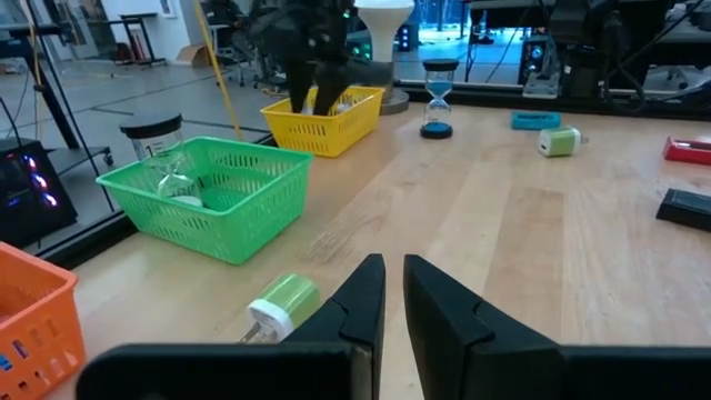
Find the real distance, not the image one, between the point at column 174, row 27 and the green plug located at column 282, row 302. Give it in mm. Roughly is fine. The distance separating the point at column 174, row 27 and the green plug located at column 282, row 302 is roughly 6117 millimetres.
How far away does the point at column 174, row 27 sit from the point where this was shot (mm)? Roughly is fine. The camera is separated from the point at column 174, row 27 by 5104 millimetres.
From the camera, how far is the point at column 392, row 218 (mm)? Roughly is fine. From where the picture was taken, the point at column 392, row 218 is about 323 millimetres away.
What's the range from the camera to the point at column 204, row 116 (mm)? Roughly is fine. Looking through the camera, the point at column 204, row 116 is about 3376 millimetres away.
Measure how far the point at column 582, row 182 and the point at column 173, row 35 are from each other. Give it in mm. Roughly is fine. The segment joining the point at column 582, row 182 and the point at column 173, row 35 has a length of 6106 millimetres.
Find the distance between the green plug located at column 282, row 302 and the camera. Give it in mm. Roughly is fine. The green plug located at column 282, row 302 appears at a camera distance of 200 millimetres.
